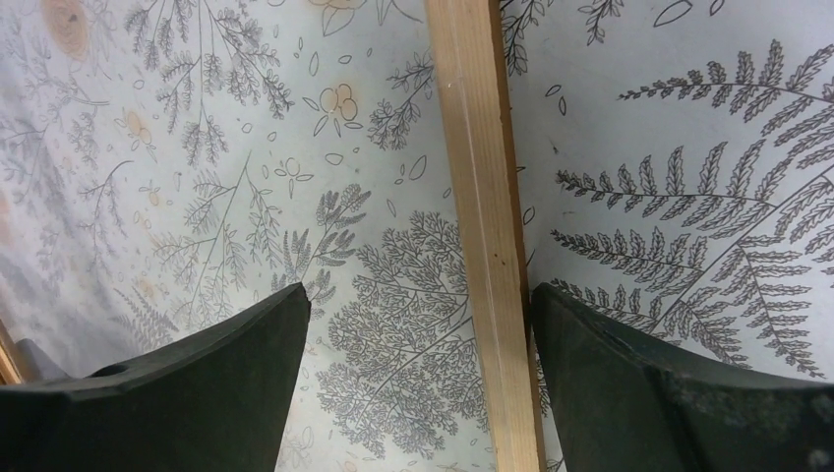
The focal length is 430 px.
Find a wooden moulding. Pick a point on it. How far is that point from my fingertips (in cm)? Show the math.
Where the fingertips would meet: pixel (418, 293), depth ≈ 14.9 cm
Wooden moulding: pixel (464, 20), depth ≈ 12.1 cm
Forward = object depth − fingertip depth = 12.1 − 14.9 = -2.8 cm
Right of the fingertips ≈ 1.3 cm
Down from the fingertips ≈ -8.2 cm
Straight-line distance = √(forward² + right² + down²) = √((-2.8)² + 1.3² + (-8.2)²) = 8.8 cm
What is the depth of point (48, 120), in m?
0.270
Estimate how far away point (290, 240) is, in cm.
20.2
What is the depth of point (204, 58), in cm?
18.7
